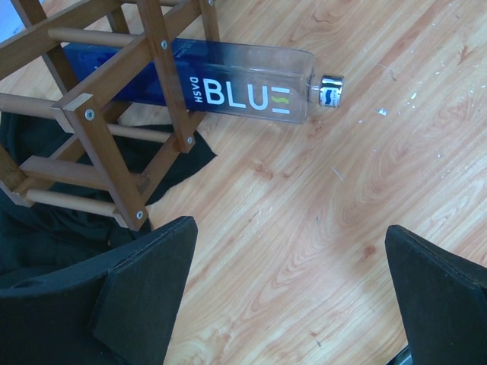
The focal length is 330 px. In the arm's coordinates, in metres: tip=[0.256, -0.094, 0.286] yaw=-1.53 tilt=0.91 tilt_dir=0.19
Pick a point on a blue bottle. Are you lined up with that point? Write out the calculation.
Blue bottle: at (246, 80)
Going straight down, the gripper lands at: (332, 206)
Offset right in the image: about -0.081 m
Offset up in the image: about 0.128 m
Image right, in the arm's axes = (cos(yaw), sin(yaw)) = (cos(-1.53), sin(-1.53)) = (0.041, -0.999)
Image up, in the arm's axes = (-sin(yaw), cos(yaw)) = (0.999, 0.041)
Move = offset right * image right + offset up * image up = -0.081 * (0.041, -0.999) + 0.128 * (0.999, 0.041) = (0.125, 0.086) m
Target = tip + move = (0.256, -0.094) + (0.125, 0.086) = (0.381, -0.008) m
Distance to move = sqrt(0.125^2 + 0.086^2) = 0.152 m
Lined up (within 0.02 m)? 0.152 >= 0.02, so no
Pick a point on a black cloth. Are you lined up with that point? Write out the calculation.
Black cloth: at (51, 236)
Going straight down, the gripper lands at: (332, 206)
Offset right in the image: about -0.371 m
Offset up in the image: about -0.048 m
Image right, in the arm's axes = (cos(yaw), sin(yaw)) = (cos(-1.53), sin(-1.53)) = (0.041, -0.999)
Image up, in the arm's axes = (-sin(yaw), cos(yaw)) = (0.999, 0.041)
Move = offset right * image right + offset up * image up = -0.371 * (0.041, -0.999) + (-0.048) * (0.999, 0.041) = (-0.063, 0.369) m
Target = tip + move = (0.256, -0.094) + (-0.063, 0.369) = (0.193, 0.275) m
Distance to move = sqrt((-0.063)^2 + 0.369^2) = 0.374 m
Lined up (within 0.02 m)? 0.374 >= 0.02, so no
